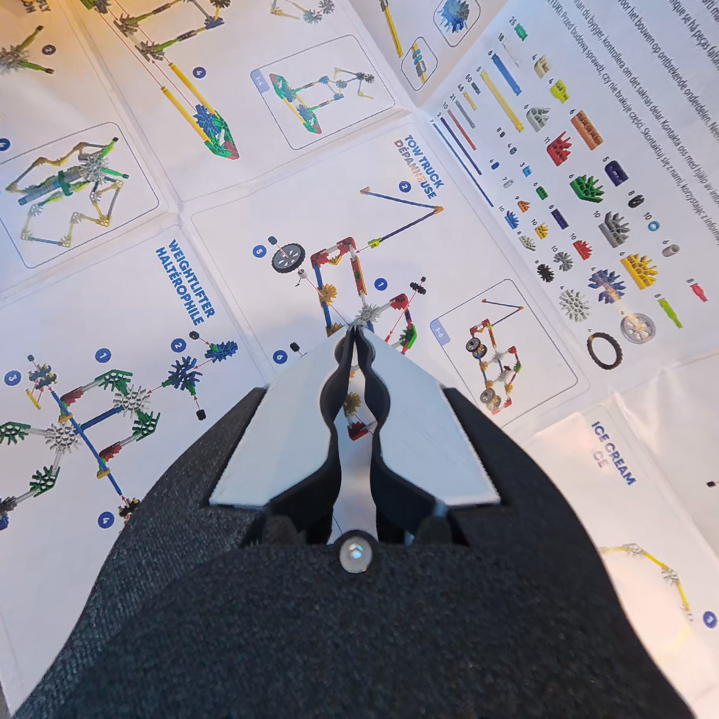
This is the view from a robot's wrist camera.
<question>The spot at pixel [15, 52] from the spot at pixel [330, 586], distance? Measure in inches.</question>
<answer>About 11.4 inches</answer>
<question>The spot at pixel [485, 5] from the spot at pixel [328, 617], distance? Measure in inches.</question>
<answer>About 9.5 inches</answer>
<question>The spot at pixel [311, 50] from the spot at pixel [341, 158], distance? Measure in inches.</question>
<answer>About 2.7 inches</answer>
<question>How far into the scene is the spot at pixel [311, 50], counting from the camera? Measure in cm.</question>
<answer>About 17.2 centimetres</answer>
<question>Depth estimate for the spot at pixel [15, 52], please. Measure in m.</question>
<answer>About 0.160 metres</answer>
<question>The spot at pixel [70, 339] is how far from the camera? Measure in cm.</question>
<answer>About 14.4 centimetres</answer>
